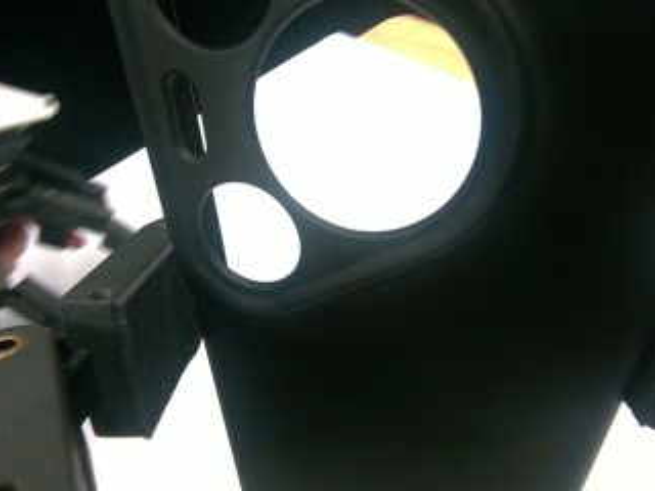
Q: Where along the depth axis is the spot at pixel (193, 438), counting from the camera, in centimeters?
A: 29.2 cm
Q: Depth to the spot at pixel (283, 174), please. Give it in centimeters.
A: 43.7 cm
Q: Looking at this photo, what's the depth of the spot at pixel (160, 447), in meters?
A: 0.295 m
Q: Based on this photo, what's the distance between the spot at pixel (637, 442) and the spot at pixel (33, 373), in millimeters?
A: 271 mm
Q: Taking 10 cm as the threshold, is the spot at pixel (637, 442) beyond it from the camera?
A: yep
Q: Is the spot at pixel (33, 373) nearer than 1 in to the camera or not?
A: nope
